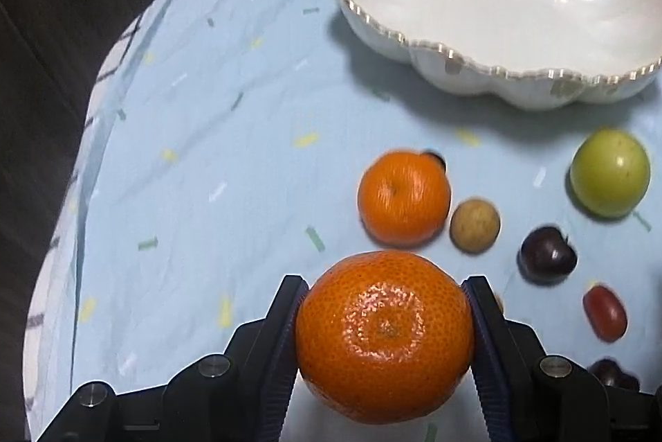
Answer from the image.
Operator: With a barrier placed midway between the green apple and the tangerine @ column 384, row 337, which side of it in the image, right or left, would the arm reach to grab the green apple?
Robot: right
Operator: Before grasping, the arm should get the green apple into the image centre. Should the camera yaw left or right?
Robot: right
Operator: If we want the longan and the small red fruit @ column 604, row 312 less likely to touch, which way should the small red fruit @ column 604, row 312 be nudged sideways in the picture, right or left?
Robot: right
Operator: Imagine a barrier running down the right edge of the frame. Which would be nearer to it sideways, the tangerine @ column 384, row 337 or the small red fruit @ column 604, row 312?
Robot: the small red fruit
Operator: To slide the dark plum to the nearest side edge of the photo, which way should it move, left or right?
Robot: right
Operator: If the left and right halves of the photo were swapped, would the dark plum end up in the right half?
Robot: no
